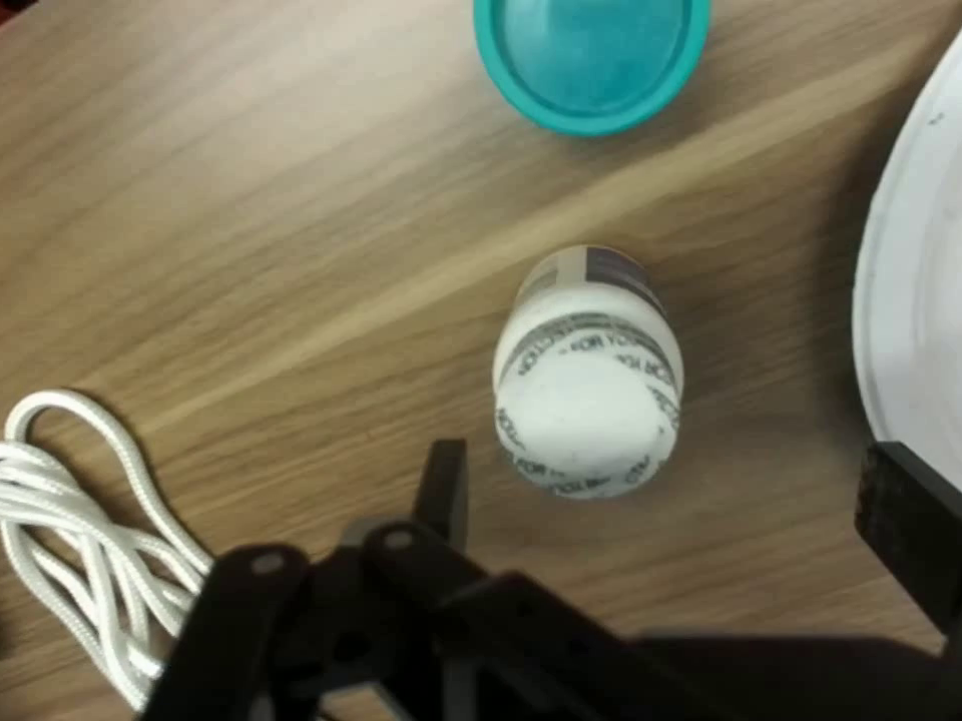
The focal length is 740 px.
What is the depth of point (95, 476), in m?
0.271
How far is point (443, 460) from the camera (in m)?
0.144
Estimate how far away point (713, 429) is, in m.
0.245
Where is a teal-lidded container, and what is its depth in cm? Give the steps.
Position in the image: (588, 58)
Opposite edges: (486, 68), (693, 68)
Apparent span = 693 - 486 = 207 px
Actual span: about 4.5 cm
Depth = focal length * actual span / apparent span = 740 * 4.5 / 207 = 16.1 cm
